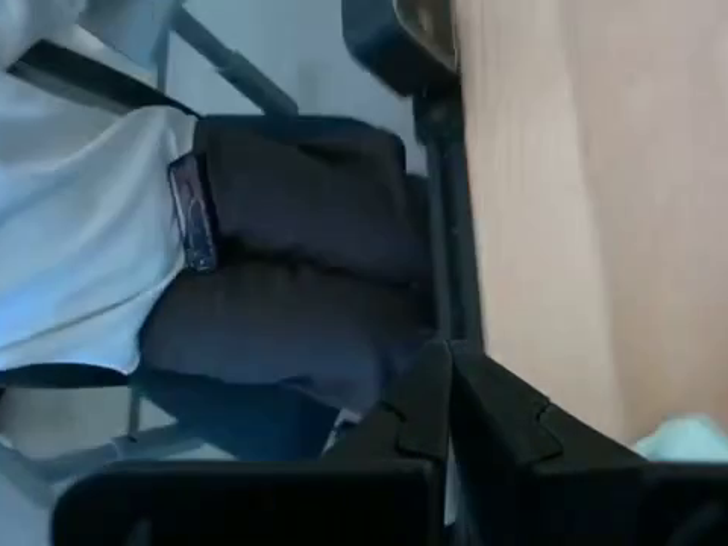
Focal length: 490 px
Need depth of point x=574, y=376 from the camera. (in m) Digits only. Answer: 0.161
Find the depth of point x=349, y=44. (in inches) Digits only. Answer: 7.2
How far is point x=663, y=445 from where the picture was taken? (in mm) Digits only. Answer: 141
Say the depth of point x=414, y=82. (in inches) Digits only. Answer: 7.7
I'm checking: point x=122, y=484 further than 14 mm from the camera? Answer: yes
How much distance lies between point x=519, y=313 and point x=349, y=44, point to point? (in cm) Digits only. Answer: 11.8
